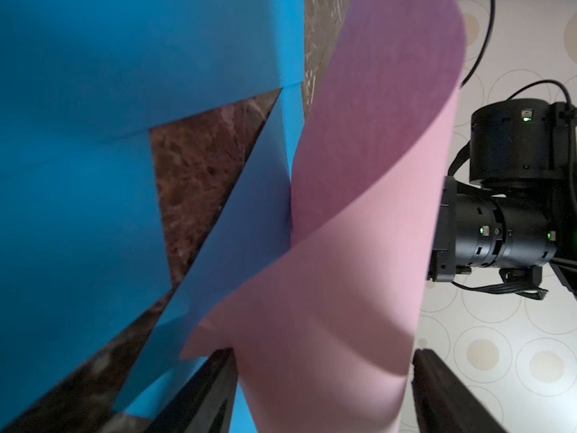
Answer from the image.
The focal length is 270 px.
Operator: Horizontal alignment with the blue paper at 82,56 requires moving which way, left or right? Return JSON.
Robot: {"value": "left"}
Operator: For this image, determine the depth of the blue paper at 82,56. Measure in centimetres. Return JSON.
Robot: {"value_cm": 4.9}
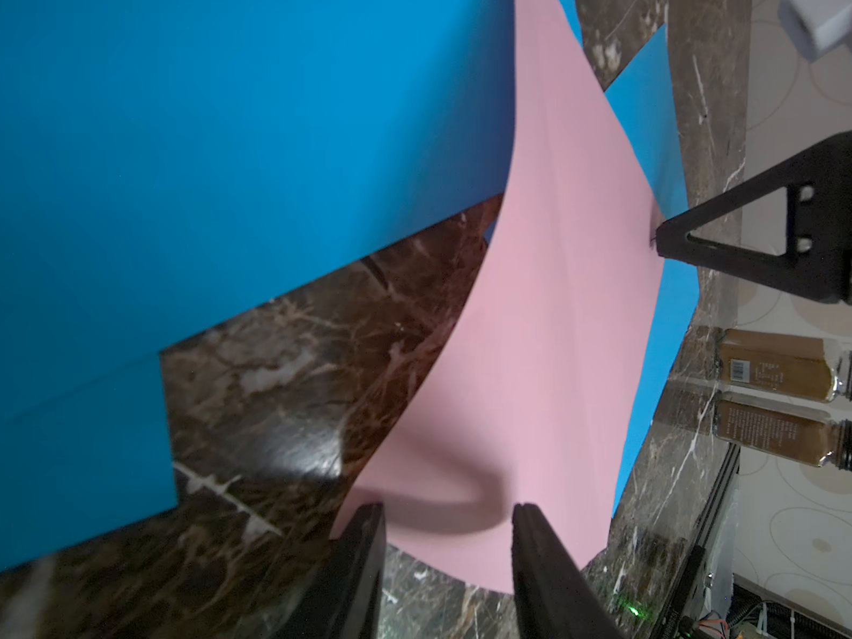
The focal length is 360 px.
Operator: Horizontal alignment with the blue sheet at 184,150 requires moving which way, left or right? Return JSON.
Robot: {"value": "left"}
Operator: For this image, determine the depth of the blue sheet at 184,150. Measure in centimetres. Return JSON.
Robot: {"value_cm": 6.4}
